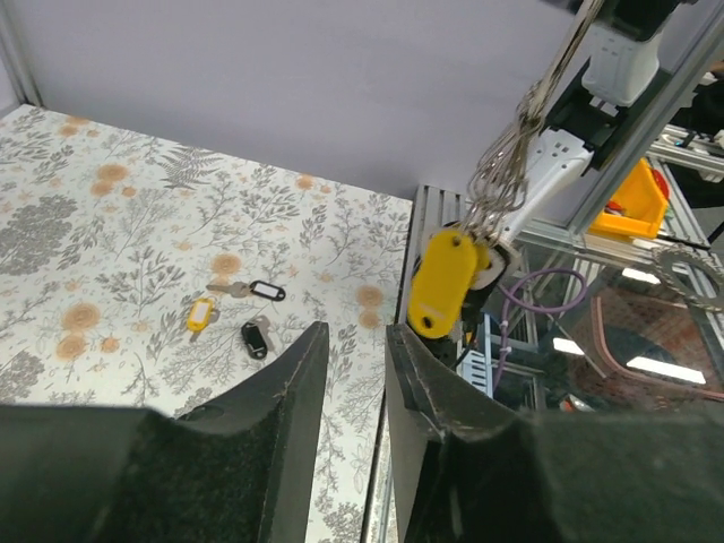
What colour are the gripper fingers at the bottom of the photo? Dark grey or black
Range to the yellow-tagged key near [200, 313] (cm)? 53.8
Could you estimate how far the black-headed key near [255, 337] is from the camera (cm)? 52.7
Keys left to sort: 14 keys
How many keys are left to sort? There are 14 keys left to sort.
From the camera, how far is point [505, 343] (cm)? 59.8
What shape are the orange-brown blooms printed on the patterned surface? They are roughly round.
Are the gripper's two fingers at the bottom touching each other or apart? The two fingers are apart, with a gap between them.
